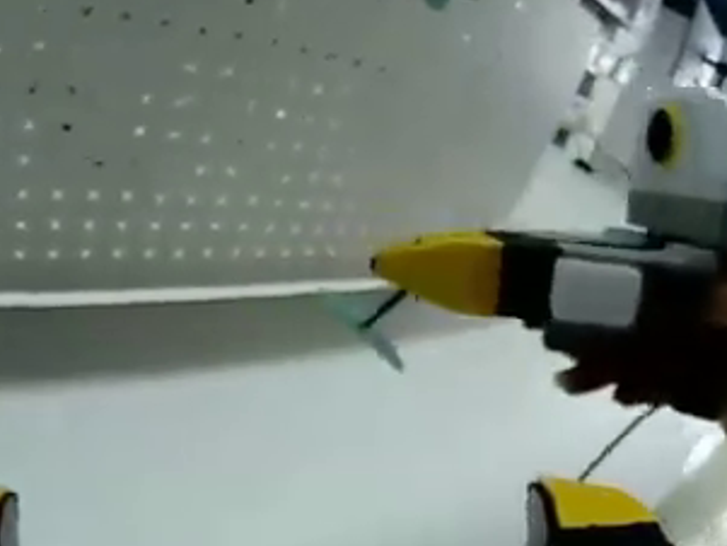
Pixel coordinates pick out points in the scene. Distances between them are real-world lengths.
distance from the spot at column 694, row 126 to the spot at column 578, row 122 is roughly 4672 millimetres
Comparing the spot at column 377, row 503 with the spot at column 175, row 254, the nearer to the camera is the spot at column 377, row 503.
From the look of it, the spot at column 455, row 66 is 431 millimetres from the camera.
